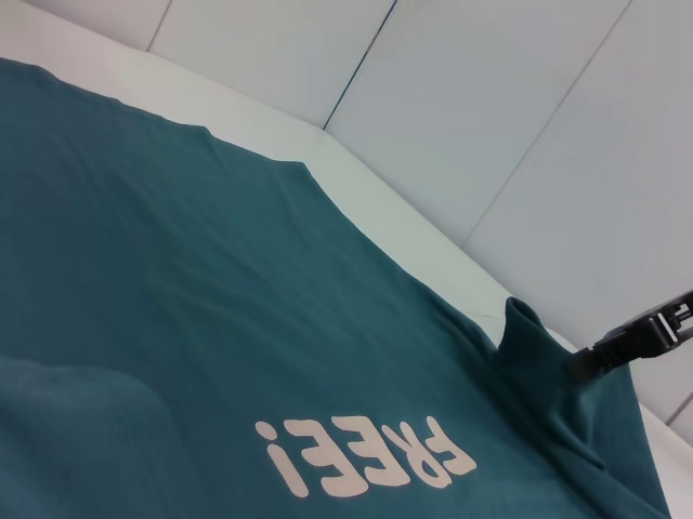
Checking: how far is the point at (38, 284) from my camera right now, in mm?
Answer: Approximately 346 mm.
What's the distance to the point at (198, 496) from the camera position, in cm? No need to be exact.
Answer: Approximately 28 cm.
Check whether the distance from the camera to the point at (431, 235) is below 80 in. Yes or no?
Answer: Yes.
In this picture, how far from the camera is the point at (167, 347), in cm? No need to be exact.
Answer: Approximately 36 cm.
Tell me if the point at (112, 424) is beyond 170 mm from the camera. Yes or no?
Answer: Yes.
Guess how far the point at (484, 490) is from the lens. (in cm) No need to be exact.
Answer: Approximately 42 cm.
